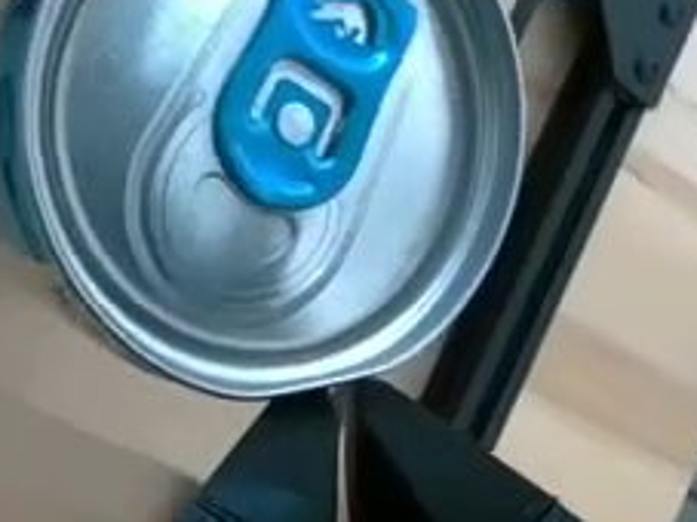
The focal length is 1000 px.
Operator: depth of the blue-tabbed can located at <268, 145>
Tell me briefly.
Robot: Around 0.113 m.
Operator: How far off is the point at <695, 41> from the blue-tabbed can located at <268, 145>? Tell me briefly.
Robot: roughly 0.290 m
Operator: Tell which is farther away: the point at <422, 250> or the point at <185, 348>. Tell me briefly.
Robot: The farther one is the point at <422, 250>.
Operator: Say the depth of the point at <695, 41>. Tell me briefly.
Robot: I'd estimate 0.363 m.
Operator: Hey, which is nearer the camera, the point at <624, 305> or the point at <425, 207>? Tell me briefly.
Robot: The point at <425, 207>, I think.
